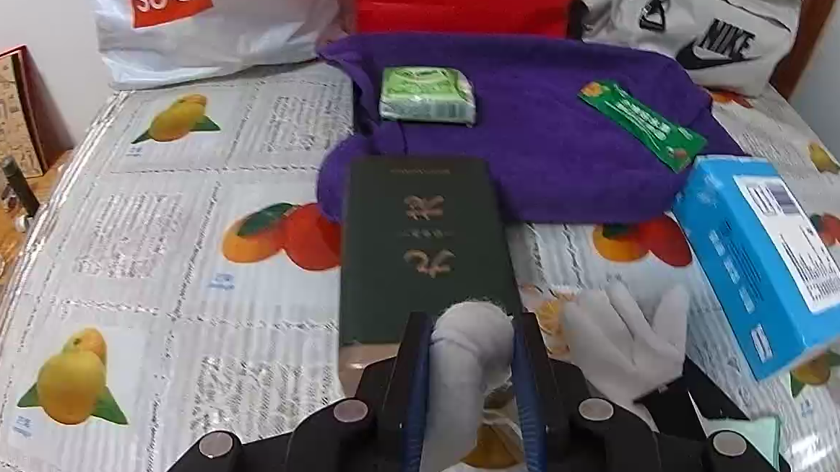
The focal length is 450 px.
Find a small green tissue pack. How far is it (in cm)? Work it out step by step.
Pixel: (427, 94)
Edge pixels: (380, 91), (474, 98)
Size in the image = √((474 - 380)² + (98 - 91)²) = 94 px
True size ≈ 7.4 cm
Depth = focal length × true size / size in the image = 450 × 7.4 / 94 = 35.4 cm
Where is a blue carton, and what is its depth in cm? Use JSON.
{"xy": [766, 268], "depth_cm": 22.7}
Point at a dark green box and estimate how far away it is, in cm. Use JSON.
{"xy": [423, 245], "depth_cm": 19.7}
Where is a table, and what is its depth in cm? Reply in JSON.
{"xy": [137, 232], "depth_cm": 24.2}
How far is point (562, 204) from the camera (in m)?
0.284
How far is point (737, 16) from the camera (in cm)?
43.4
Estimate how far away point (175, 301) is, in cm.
21.7
